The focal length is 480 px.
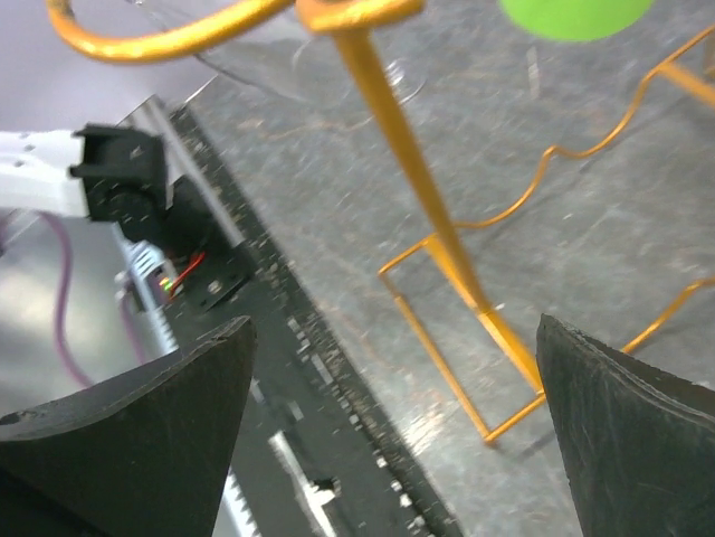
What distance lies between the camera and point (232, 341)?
0.432ft

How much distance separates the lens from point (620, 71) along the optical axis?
1.412ft

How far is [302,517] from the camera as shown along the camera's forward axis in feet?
1.23

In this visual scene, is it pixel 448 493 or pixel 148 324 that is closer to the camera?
pixel 448 493

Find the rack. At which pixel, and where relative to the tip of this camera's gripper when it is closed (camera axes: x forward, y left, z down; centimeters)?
(419,172), offset (4.1, -1.3, -5.6)

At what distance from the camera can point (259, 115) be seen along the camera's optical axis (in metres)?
0.62

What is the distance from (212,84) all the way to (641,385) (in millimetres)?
721

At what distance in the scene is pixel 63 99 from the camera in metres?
0.69

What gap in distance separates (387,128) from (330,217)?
33.2 centimetres

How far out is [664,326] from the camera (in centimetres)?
32.5

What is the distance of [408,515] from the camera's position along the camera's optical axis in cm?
34.5

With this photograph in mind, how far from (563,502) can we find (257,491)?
9.35 inches

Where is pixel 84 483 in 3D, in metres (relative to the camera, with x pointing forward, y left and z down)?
(0.073, 0.039, 0.031)

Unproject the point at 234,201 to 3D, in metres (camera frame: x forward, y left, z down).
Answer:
(0.575, 0.142, -0.077)

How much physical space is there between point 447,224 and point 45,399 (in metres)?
0.53

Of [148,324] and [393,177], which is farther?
[148,324]

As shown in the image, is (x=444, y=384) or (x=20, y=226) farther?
(x=20, y=226)

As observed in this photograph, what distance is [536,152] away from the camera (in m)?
0.43
